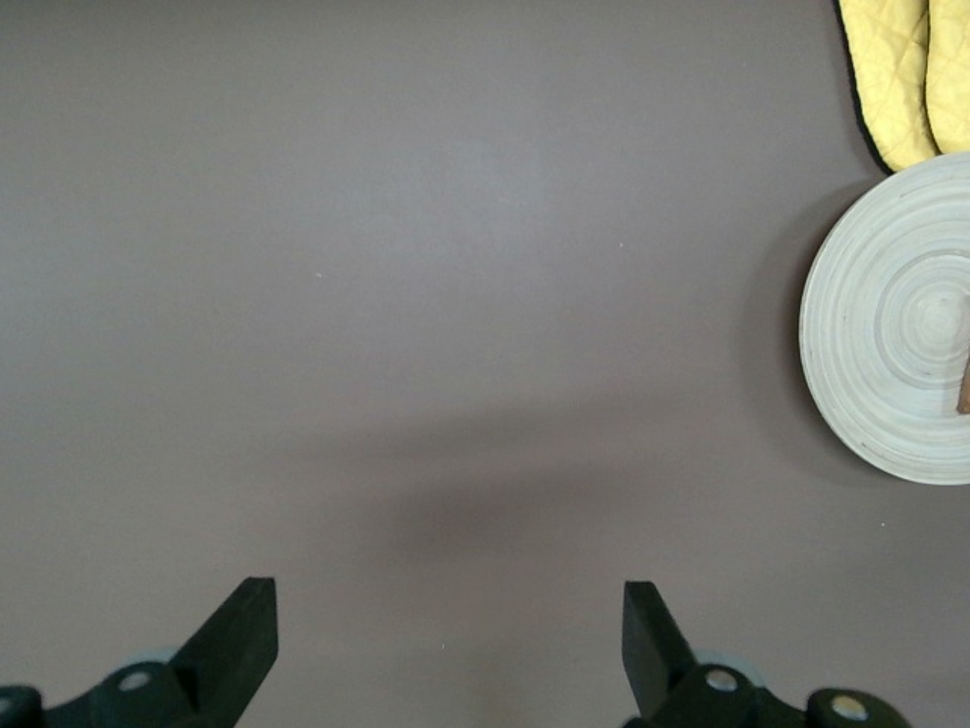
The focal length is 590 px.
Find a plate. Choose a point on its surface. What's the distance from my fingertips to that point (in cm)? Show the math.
Where the fingertips would meet: at (452, 592), depth ~ 16.4 cm
Plate: at (884, 326), depth ~ 54.3 cm
Forward = object depth - fingertip depth = 54.3 - 16.4 = 37.9 cm
Right of the fingertips ~ 37.8 cm
Down from the fingertips ~ -10.3 cm
Total distance = sqrt(forward**2 + right**2 + down**2) = sqrt(37.9**2 + 37.8**2 + (-10.3)**2) = 54.5 cm
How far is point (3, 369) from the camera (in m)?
0.549
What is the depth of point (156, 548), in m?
0.573
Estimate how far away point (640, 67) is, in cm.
52.2
